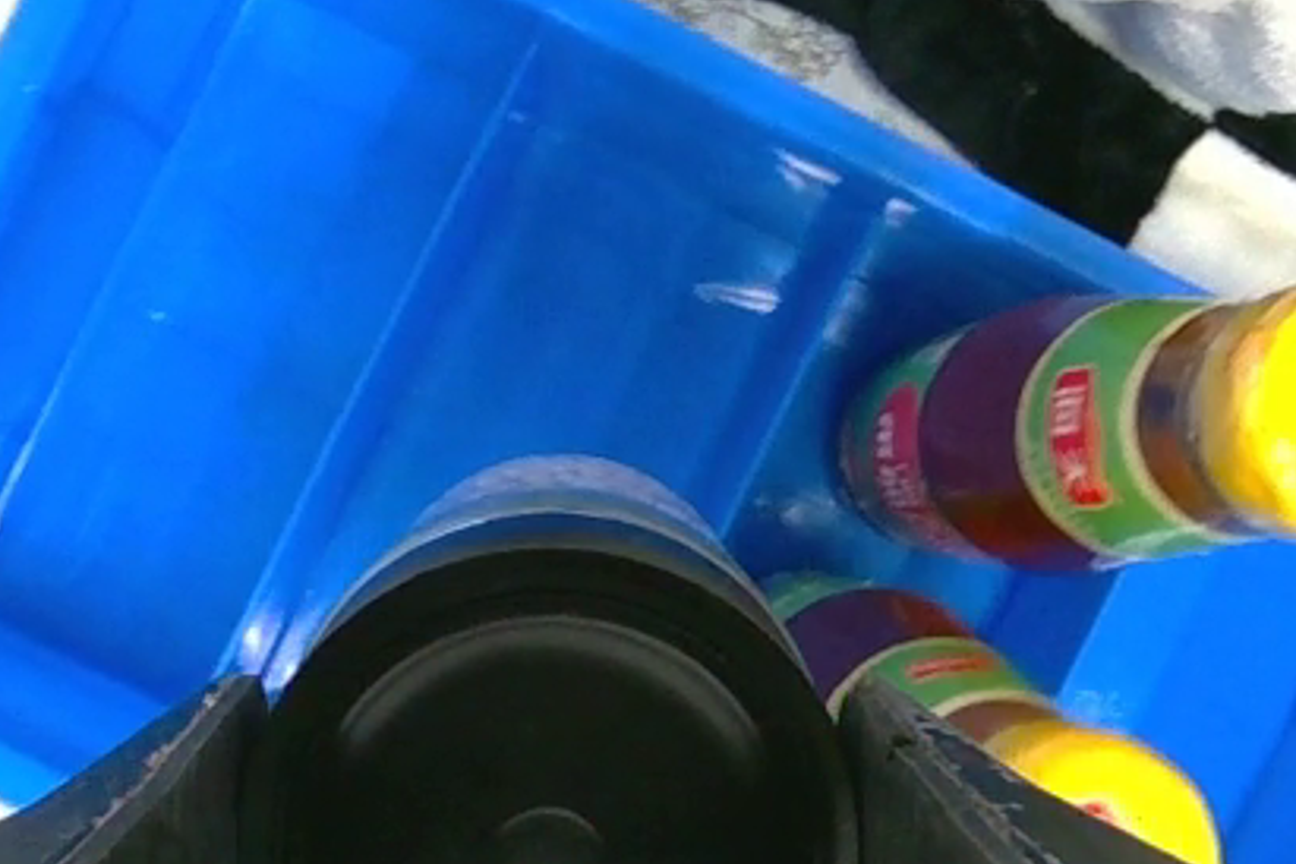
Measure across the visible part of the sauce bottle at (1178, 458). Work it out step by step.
Actual span ≈ 3.6 cm
Endpoints: (1167, 302), (1185, 553)
Span in pixels = √((1185 − 1167)² + (553 − 302)²) = 252 px
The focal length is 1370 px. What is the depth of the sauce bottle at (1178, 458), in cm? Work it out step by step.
Depth = focal length × actual span / span in pixels = 1370 × 3.6 / 252 = 19.6 cm
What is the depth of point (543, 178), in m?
0.348
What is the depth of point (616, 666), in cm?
12.9
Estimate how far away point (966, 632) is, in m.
0.229
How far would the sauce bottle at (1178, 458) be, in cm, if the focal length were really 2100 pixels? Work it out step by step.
Depth = focal length × actual span / span in pixels = 2100 × 3.6 / 252 = 30.0 cm
